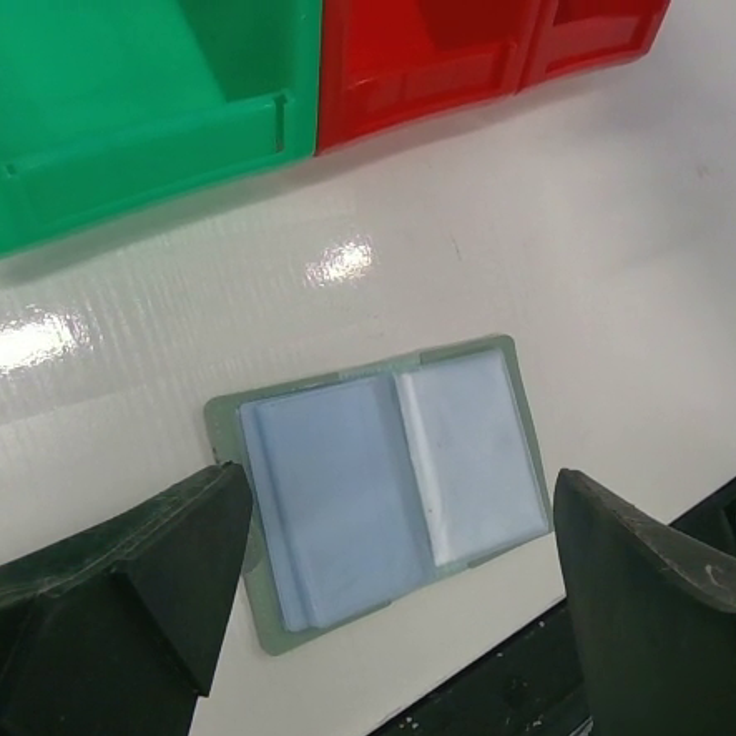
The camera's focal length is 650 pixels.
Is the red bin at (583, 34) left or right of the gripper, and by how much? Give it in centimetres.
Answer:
right by 8.7
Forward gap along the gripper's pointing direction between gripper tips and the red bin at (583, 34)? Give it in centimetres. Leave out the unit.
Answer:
25.1
